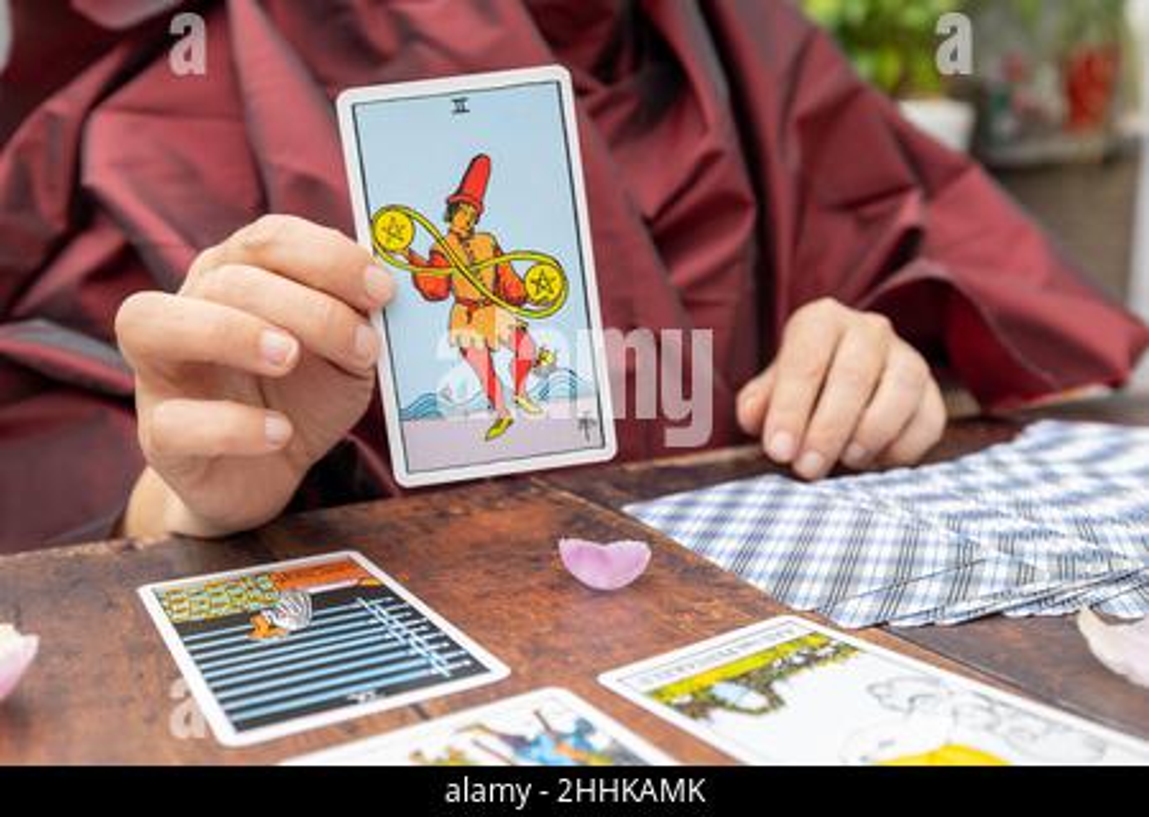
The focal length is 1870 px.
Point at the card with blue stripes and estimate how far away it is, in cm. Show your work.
Location: (310, 644)
Opposite edges: (164, 639), (506, 670)
Size in the image = sqrt((506 - 164)^2 + (670 - 639)^2) = 343 px
True size ≈ 9.2 cm
Depth = focal length * true size / size in the image = 1870 * 9.2 / 343 = 50.2 cm
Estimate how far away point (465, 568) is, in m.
0.561
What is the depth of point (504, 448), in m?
0.596
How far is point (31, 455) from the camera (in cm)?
65.8
